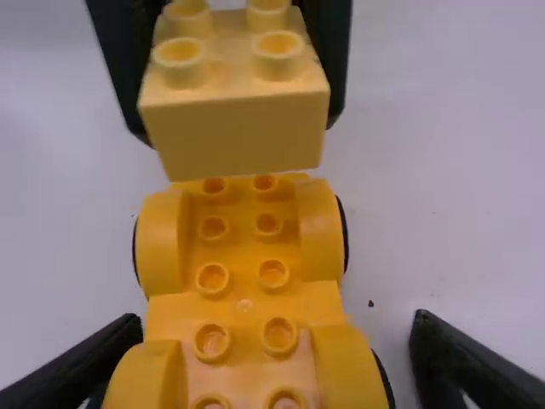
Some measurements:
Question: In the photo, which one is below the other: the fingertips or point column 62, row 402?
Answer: point column 62, row 402

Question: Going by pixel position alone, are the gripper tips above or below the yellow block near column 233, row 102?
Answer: below

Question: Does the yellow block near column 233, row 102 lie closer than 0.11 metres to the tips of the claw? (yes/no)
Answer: yes

